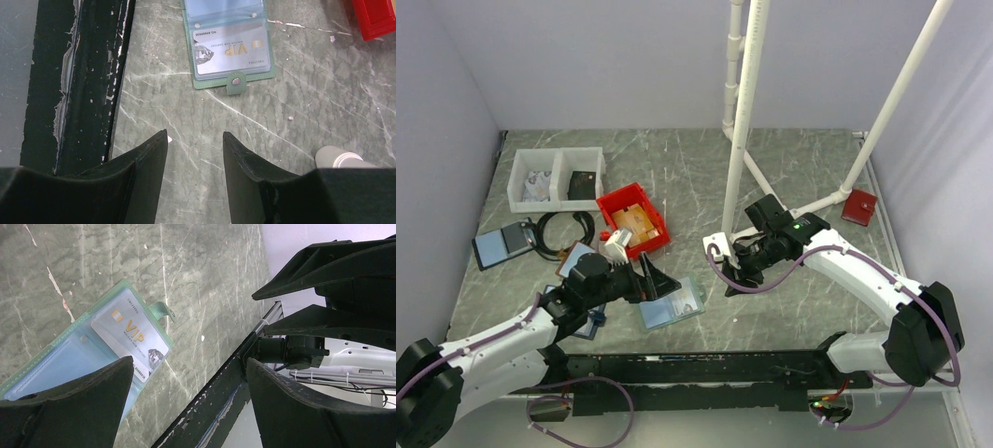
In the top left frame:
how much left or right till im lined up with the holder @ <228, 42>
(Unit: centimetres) The left-right offset of the holder @ <228, 42> with respect to the end effector is 3.8 centimeters right.
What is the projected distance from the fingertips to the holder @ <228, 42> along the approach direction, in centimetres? In the pointing direction, the distance still to close between the jaws and the holder @ <228, 42> is 14.0 centimeters.
